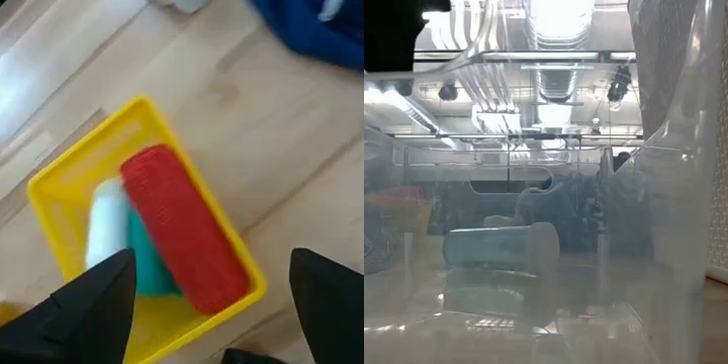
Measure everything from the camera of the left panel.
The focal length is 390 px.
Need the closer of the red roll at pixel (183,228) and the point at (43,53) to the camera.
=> the red roll at pixel (183,228)
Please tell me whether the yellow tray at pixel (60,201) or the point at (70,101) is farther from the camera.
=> the point at (70,101)
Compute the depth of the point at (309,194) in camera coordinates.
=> 26.6 cm
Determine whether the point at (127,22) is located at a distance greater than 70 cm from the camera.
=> no
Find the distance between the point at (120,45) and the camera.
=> 34.8 cm
